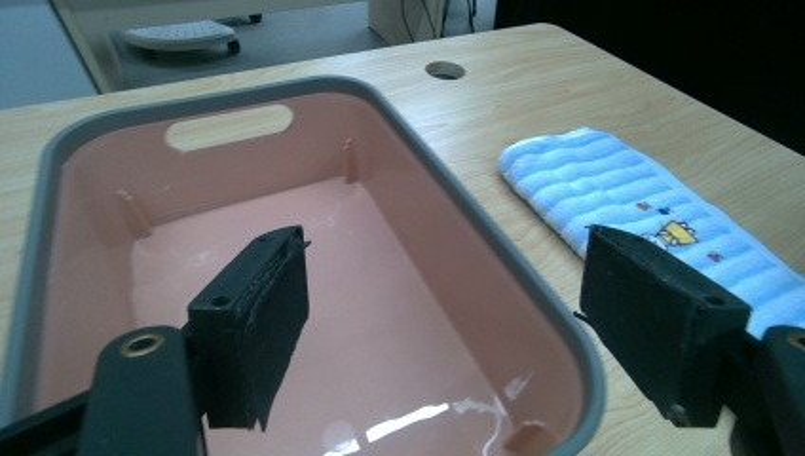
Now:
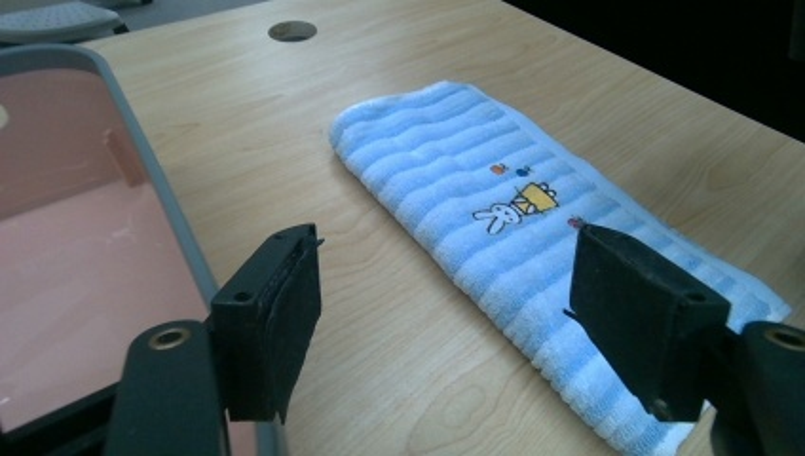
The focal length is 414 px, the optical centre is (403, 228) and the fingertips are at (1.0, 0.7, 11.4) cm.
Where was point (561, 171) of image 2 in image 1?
[697, 214]
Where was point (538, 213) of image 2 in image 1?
[681, 246]
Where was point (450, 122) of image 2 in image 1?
[598, 163]
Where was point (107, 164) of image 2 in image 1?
[336, 164]
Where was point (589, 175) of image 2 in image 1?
[722, 220]
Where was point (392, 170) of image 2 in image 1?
[559, 196]
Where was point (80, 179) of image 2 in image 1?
[314, 173]
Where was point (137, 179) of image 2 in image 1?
[353, 178]
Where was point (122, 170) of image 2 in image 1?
[347, 170]
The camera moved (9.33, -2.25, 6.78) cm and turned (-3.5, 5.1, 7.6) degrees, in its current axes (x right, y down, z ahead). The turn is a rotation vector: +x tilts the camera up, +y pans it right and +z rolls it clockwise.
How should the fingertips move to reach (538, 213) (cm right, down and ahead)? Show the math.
Same point in image 1: (681, 246)
Lens distortion: small
Corrected for the turn = (681, 246) rotated by (3.5, -5.1, -7.6) degrees = (629, 188)
Disparity in x = 629 − 538 = 91 px
Pixels from centre = 629 − 403 = 226 px
Depth = (focal length × move right − pixels from centre × move ahead) ÷ disparity = (414 × 9.33 − 226 × 6.78) ÷ 91 = (3862.62 − 1532.28) ÷ 91 = 2330.34 ÷ 91 = 25.6 cm
Right of the camera = (x − centre x) × depth ÷ focal length = (538 − 403) × 25.6 ÷ 414 = 8.3 cm
Down from the camera = (y − centre y) × depth ÷ focal length = (213 − 228) × 25.6 ÷ 414 = -0.9 cm
Offset = (right, down, depth) − fingertips = (8.3, -0.9, 25.6) − (1.0, 0.7, 11.4) = (7.3, -1.6, 14.2) cm
Between the fingers? no
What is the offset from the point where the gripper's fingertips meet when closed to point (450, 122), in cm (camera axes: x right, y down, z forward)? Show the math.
Same point in image 1: (598, 163)
Lens distortion: small
Corrected for the turn = (598, 163) rotated by (3.5, -5.1, -7.6) degrees = (545, 117)
Disparity in x = 545 − 450 = 95 px
Pixels from centre = 545 − 403 = 142 px
Depth = (focal length × move right − pixels from centre × move ahead) ÷ disparity = (414 × 9.33 − 142 × 6.78) ÷ 95 = (3862.62 − 962.76) ÷ 95 = 2899.86 ÷ 95 = 30.5 cm
Right of the camera = (x − centre x) × depth ÷ focal length = (450 − 403) × 30.5 ÷ 414 = 3.5 cm
Down from the camera = (y − centre y) × depth ÷ focal length = (122 − 228) × 30.5 ÷ 414 = -7.8 cm
Offset = (right, down, depth) − fingertips = (3.5, -7.8, 30.5) − (1.0, 0.7, 11.4) = (2.5, -8.5, 19.1) cm
Between the fingers? no
